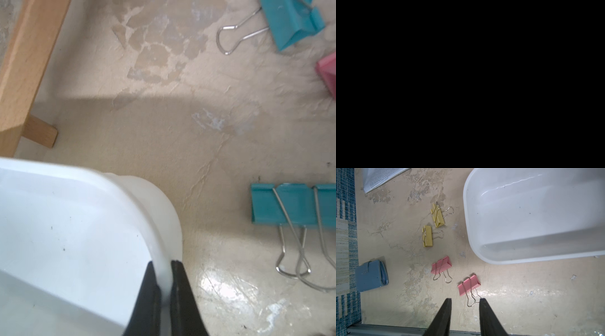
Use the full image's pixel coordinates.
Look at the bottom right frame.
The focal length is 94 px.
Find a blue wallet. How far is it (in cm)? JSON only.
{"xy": [371, 275], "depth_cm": 27.7}
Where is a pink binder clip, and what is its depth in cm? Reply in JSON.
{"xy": [469, 285], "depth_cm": 21.5}
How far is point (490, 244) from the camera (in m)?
0.213
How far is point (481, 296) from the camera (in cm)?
22.1
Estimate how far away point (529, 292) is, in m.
0.198
